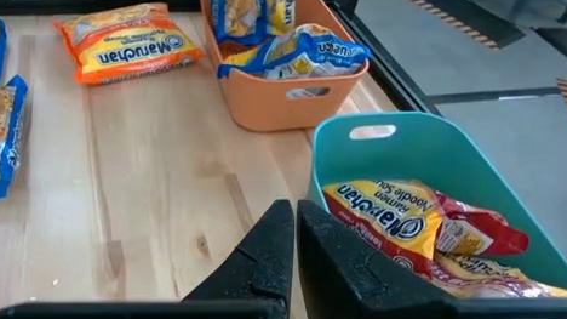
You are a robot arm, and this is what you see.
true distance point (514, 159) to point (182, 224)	194 centimetres
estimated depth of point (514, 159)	188 centimetres
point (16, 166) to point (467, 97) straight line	224 centimetres
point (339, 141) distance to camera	35 centimetres
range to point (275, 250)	8 centimetres
